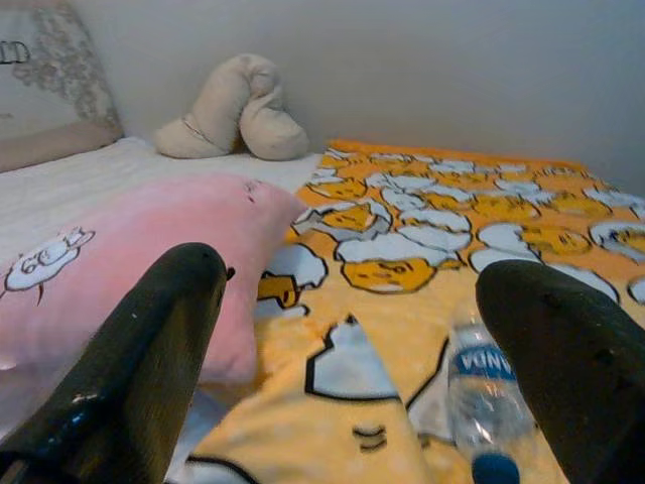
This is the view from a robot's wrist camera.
> How far is the spot at pixel (340,158) from me, looking through this camera?
Roughly 46.1 in.
> How far is the spot at pixel (89,275) from me, looking through this camera?
Roughly 12.0 in.
> How far is the spot at pixel (440,429) from me, looking through this camera?
Roughly 12.4 in.
> How far is the spot at pixel (275,416) from me, looking through this camera?
Roughly 10.5 in.
> How far is the spot at pixel (432,175) from me, looking through this camera?
Roughly 40.0 in.
> How far is the spot at pixel (59,53) from me, looking through this camera?
Roughly 48.2 in.
> Quick check: how far is the spot at pixel (223,283) from the spot at pixel (89,275)?
Around 9.9 in, point to point.
